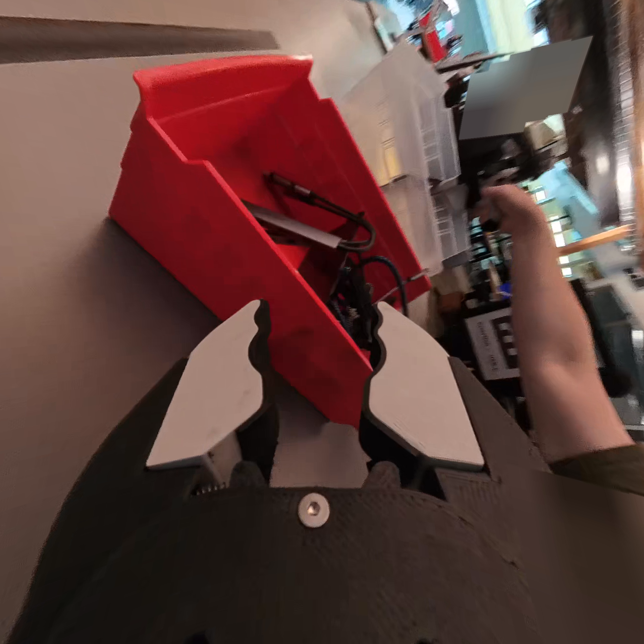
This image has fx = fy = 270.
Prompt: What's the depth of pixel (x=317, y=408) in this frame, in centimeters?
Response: approx. 28.0 cm

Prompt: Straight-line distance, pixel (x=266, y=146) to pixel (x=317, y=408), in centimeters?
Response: approx. 28.7 cm

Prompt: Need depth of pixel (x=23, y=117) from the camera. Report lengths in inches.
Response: approx. 6.2 in

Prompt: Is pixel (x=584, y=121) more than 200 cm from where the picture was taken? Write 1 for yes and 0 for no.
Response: 1

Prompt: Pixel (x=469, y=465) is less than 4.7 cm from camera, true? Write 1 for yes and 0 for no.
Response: 0

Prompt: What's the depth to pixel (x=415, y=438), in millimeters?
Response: approx. 66 mm

